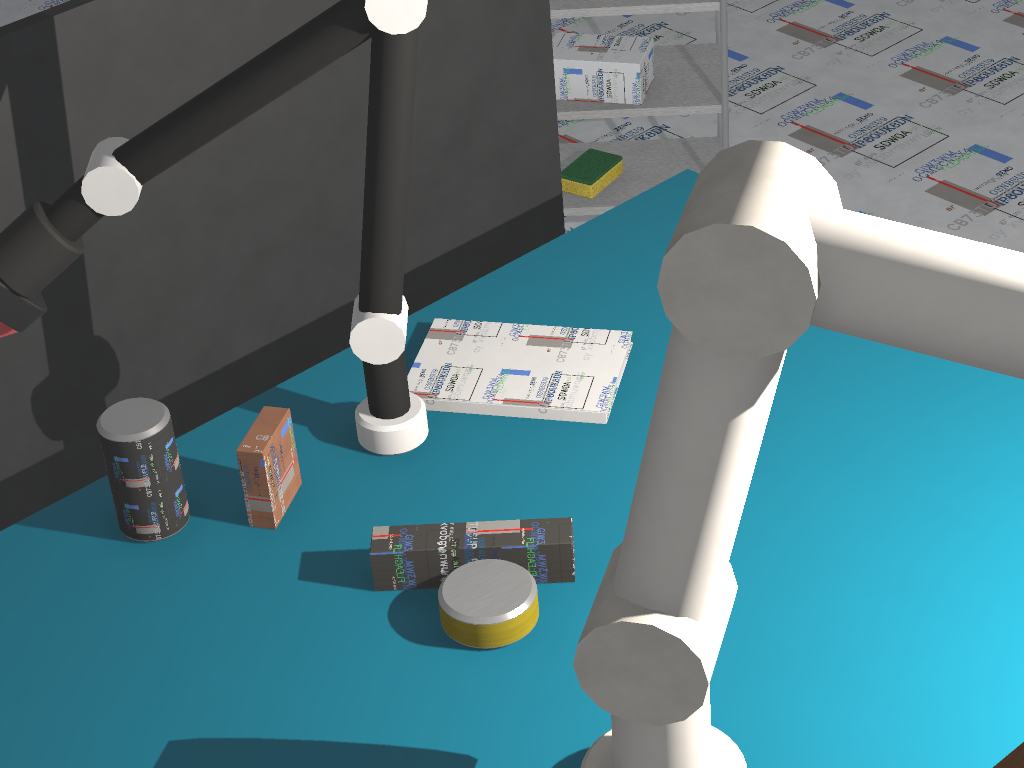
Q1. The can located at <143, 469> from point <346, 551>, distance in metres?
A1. approx 0.20 m

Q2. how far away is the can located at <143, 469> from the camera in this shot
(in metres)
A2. It's about 1.88 m away.

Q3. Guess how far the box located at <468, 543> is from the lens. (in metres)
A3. It's 1.82 m away.

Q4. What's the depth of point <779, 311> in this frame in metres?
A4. 1.27 m from the camera.

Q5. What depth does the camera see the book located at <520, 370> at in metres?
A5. 2.09 m.

